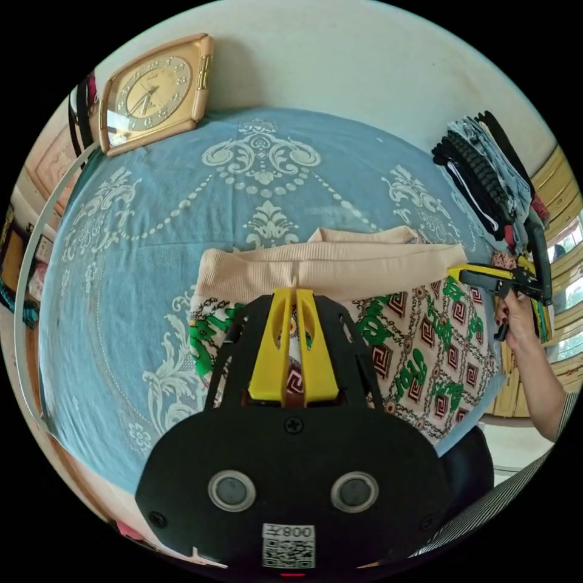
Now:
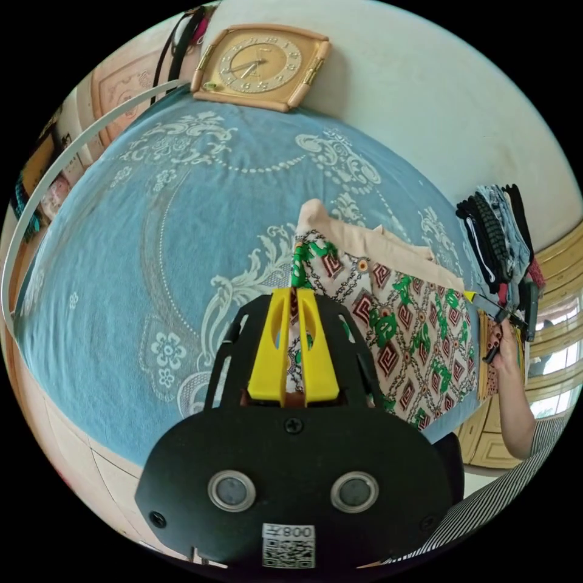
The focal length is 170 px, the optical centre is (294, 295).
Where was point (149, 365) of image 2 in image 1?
[134, 446]
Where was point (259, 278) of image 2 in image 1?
[176, 365]
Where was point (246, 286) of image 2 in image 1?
[169, 376]
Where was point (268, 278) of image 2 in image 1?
[184, 362]
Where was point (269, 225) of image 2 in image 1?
[174, 297]
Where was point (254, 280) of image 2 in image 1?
[173, 368]
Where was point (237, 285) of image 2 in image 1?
[161, 376]
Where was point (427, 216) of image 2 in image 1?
[396, 179]
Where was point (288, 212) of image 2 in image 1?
[190, 270]
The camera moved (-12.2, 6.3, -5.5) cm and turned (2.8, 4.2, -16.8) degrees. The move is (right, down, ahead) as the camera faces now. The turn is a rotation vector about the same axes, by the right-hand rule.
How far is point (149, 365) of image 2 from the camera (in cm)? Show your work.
In image 1: (134, 446)
Lens distortion: too large to triangulate
Depth ≈ 13.1 cm
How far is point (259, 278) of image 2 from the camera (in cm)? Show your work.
In image 1: (176, 365)
Lens distortion: too large to triangulate
Depth ≈ 19.6 cm
